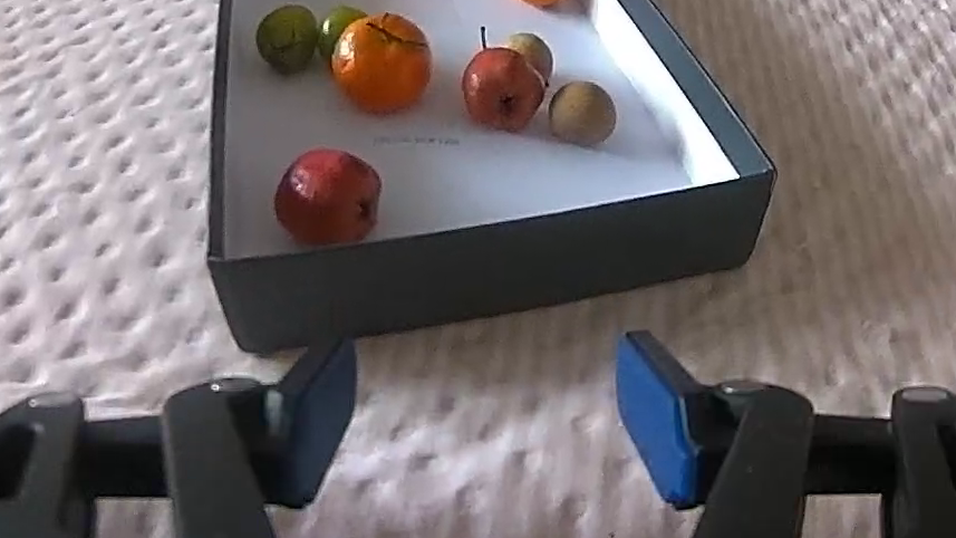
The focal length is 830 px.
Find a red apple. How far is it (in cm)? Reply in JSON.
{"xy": [327, 199], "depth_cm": 25.8}
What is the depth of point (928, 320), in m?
0.245
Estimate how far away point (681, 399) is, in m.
0.097
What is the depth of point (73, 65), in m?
0.377
